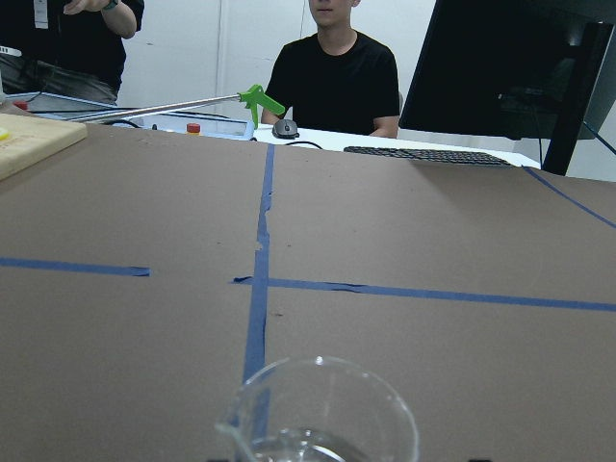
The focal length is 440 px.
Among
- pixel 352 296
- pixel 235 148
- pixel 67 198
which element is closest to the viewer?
pixel 352 296

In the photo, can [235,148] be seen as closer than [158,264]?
No

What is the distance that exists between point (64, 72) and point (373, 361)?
1605mm

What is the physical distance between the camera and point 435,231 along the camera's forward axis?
0.429 m

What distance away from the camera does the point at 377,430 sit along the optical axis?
19.7 centimetres

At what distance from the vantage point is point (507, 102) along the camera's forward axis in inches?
30.61

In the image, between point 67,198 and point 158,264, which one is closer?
point 158,264

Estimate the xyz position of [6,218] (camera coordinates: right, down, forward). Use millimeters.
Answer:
(-228, -8, 334)

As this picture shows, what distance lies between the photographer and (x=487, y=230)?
0.451 meters

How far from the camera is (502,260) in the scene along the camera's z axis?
15.24 inches

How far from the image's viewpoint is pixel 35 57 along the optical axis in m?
1.450

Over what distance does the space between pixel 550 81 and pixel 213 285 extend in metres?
0.755

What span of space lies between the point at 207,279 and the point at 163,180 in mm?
203

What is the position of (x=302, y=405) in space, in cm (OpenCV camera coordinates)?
(-0.3, 8.1, 20.4)

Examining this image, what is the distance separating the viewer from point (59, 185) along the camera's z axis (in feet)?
1.342

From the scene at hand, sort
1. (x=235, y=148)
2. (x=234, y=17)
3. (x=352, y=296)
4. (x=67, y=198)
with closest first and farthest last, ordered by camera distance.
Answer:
(x=352, y=296)
(x=67, y=198)
(x=235, y=148)
(x=234, y=17)

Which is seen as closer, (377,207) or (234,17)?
(377,207)

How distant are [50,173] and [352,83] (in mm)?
1292

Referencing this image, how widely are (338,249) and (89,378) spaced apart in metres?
0.209

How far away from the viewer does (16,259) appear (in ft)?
0.934

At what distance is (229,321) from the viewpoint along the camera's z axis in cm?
25.5

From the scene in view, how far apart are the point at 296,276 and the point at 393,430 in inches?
5.36

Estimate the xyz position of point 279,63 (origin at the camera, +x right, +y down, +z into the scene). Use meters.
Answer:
(-0.111, -0.626, 1.673)
